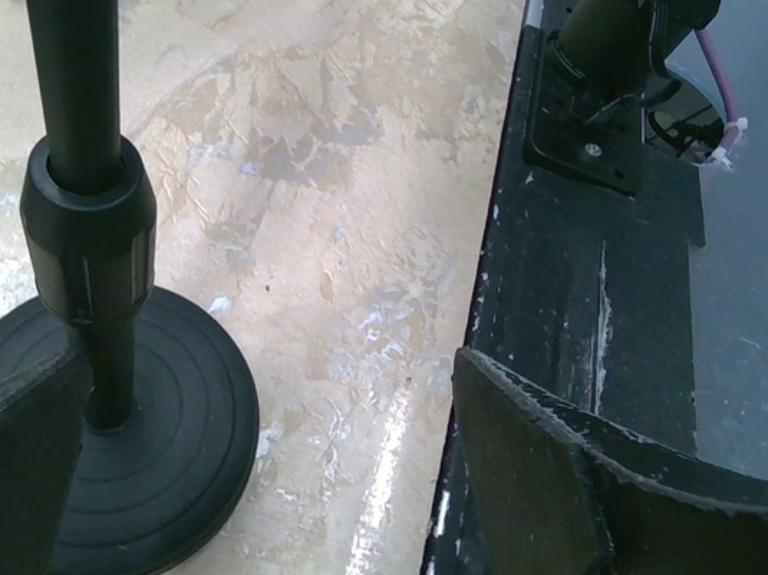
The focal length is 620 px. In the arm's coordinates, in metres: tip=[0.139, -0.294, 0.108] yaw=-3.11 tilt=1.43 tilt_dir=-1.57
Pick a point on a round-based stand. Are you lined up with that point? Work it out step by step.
Round-based stand: pixel (165, 468)
Spot straight below the gripper: (230, 462)
Offset right in the picture ≈ -0.022 m
Offset up in the picture ≈ -0.004 m
Picture right, in the arm's axes = (cos(yaw), sin(yaw)) = (cos(-3.11), sin(-3.11)) = (-1.000, -0.032)
Picture up, in the arm's axes = (-sin(yaw), cos(yaw)) = (0.032, -1.000)
Move = offset right * picture right + offset up * picture up = -0.022 * (-1.000, -0.032) + (-0.004) * (0.032, -1.000) = (0.022, 0.005) m
Target = tip + move = (0.139, -0.294) + (0.022, 0.005) = (0.161, -0.289) m
Distance to move = sqrt(0.022^2 + 0.005^2) = 0.023 m
Lined up (within 0.02 m)? 0.023 >= 0.02, so no
